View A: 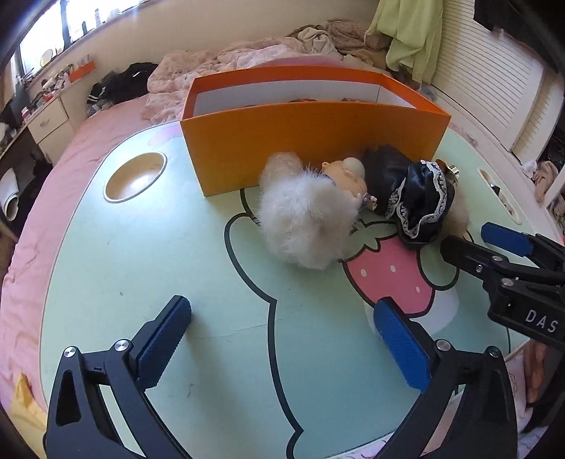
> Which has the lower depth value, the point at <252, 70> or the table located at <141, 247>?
table located at <141, 247>
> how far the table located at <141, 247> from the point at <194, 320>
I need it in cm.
7.1
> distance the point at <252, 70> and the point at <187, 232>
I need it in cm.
18.2
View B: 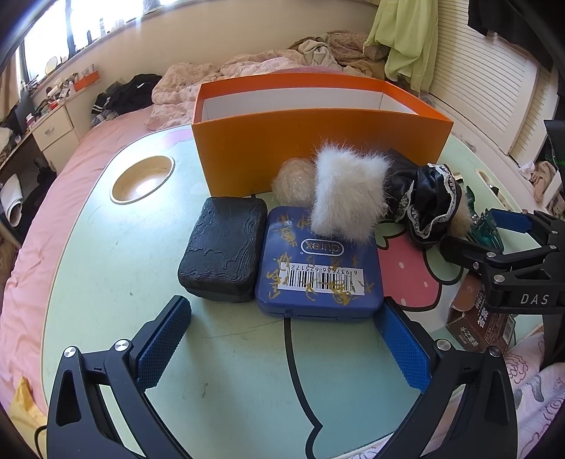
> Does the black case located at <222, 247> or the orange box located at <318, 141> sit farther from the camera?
orange box
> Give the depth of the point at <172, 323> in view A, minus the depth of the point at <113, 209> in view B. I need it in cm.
-8.5
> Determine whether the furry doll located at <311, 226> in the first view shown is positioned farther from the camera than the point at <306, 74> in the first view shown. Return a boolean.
false
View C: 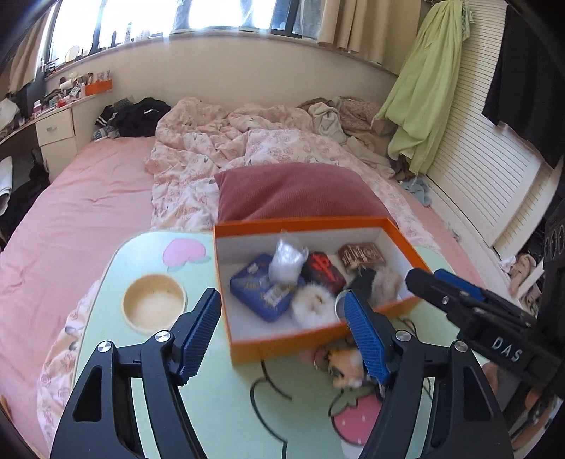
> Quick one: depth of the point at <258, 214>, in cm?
33.3
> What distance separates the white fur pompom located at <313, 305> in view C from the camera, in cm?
21.9
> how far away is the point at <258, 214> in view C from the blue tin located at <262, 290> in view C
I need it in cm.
14.6
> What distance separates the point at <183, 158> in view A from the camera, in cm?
19.4
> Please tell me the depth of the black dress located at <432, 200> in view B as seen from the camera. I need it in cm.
11.0
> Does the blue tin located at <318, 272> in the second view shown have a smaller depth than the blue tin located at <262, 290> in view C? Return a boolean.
true
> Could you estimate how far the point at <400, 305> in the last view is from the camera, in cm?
18.6
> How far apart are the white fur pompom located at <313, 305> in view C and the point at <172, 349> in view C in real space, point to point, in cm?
17.4
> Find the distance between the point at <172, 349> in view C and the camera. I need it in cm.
6.5
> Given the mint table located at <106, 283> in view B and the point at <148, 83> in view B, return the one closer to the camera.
mint table located at <106, 283> in view B
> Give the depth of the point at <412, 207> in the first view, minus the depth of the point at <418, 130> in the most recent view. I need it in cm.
-64.2
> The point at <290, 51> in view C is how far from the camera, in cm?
87.9
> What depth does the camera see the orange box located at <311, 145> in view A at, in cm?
14.2
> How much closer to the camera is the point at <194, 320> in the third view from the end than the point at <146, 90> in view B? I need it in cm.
69.3
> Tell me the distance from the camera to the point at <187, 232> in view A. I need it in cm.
14.3
